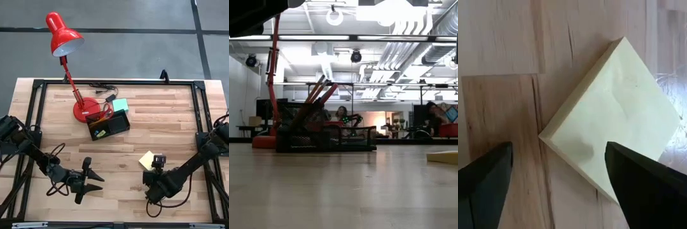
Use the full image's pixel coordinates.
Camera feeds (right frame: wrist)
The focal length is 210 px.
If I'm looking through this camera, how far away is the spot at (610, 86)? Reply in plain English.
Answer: Roughly 0.118 meters.
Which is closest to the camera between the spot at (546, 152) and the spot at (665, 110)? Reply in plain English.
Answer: The spot at (546, 152) is nearer the lens.
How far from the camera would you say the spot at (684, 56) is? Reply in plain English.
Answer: Maybe 0.163 meters.
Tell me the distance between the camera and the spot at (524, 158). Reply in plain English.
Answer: Looks like 0.105 meters.
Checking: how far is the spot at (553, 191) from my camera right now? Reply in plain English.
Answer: That's 0.116 meters.
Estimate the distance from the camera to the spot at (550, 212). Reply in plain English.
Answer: The depth is 0.117 meters.
